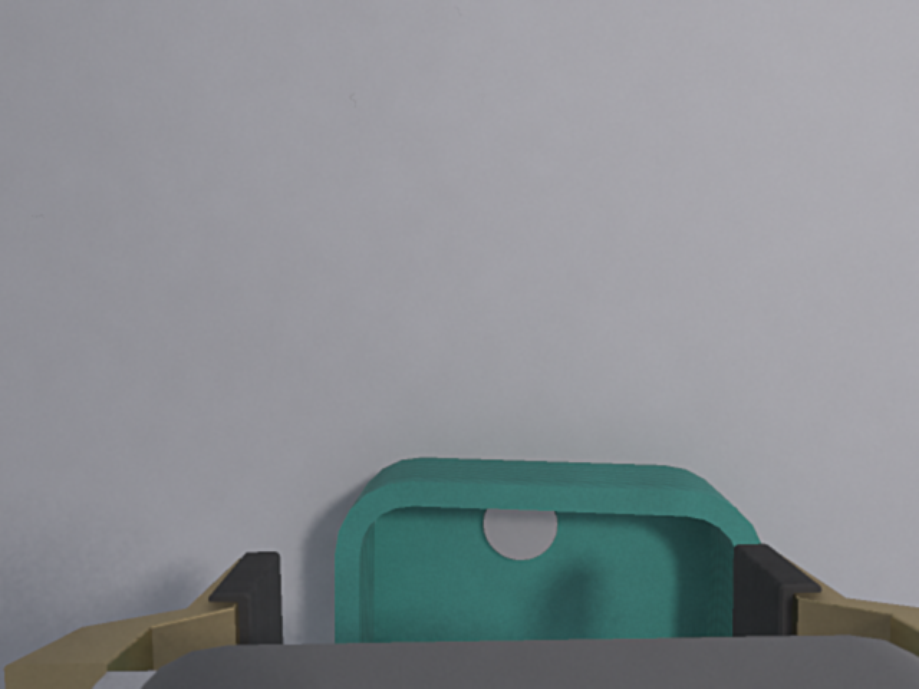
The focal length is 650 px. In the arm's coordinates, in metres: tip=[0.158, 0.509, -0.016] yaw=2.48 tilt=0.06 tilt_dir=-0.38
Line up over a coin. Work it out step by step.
Coin: pixel (520, 531)
Where the gripper would land: (504, 507)
Error right in the picture: about 0.005 m
Error up in the picture: about -0.008 m
Picture right, in the arm's axes = (cos(yaw), sin(yaw)) = (cos(2.48), sin(2.48)) = (-0.789, 0.614)
Picture up, in the arm's axes = (-sin(yaw), cos(yaw)) = (-0.614, -0.789)
Move = error right * picture right + error up * picture up = 0.005 * (-0.789, 0.614) + (-0.008) * (-0.614, -0.789) = (0.001, 0.009) m
New position = tip + move = (0.158, 0.509) + (0.001, 0.009) = (0.159, 0.518) m
Distance to move = sqrt(0.001^2 + 0.009^2) = 0.009 m
Lined up already (within 0.02 m)? 0.009 < 0.02, so yes
